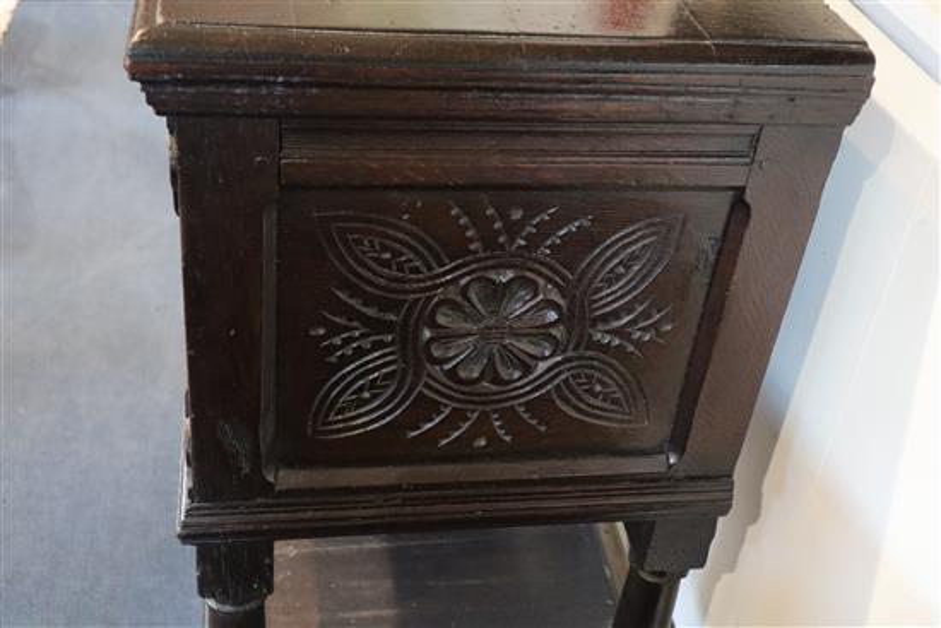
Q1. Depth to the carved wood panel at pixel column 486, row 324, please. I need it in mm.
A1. ~1133 millimetres

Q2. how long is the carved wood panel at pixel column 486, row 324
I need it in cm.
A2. ~28.0 centimetres

